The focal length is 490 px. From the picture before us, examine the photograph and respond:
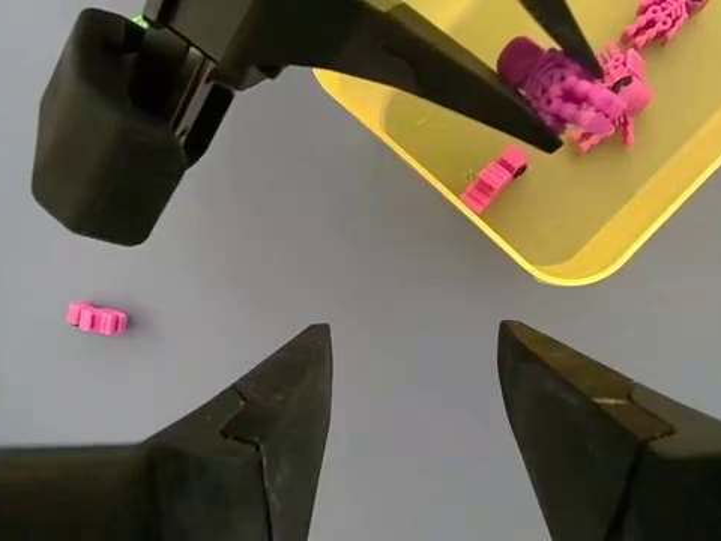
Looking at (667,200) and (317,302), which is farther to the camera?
(317,302)

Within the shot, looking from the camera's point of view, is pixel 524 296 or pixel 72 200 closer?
pixel 72 200

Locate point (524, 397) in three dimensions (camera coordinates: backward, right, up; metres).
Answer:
(-0.091, 0.031, -0.024)

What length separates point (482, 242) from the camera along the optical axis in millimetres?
214

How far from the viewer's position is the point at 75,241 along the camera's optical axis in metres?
0.27

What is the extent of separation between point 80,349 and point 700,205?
0.992 feet

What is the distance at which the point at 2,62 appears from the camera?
29.1 centimetres

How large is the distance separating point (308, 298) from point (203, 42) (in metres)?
0.14

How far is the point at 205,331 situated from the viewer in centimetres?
24.3

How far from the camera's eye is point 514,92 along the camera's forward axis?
11.3 cm

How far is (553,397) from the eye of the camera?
80 millimetres

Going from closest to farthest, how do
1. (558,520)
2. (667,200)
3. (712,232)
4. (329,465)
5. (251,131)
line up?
(558,520) < (667,200) < (712,232) < (329,465) < (251,131)

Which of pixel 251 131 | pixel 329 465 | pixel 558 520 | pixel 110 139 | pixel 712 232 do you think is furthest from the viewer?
pixel 251 131

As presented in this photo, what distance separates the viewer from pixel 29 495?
0.04 m

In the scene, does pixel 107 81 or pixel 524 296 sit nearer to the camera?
pixel 107 81

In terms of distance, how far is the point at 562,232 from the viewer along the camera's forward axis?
7.99 inches

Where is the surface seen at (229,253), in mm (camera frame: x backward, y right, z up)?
(-243, -65, 8)

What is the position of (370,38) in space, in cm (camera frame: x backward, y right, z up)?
(-10.4, 0.2, 5.0)

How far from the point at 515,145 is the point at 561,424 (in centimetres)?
15.8

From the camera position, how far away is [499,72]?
0.12 meters

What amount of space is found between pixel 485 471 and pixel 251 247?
0.485 ft

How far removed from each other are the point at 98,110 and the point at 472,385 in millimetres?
171

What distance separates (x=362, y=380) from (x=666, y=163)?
156 millimetres
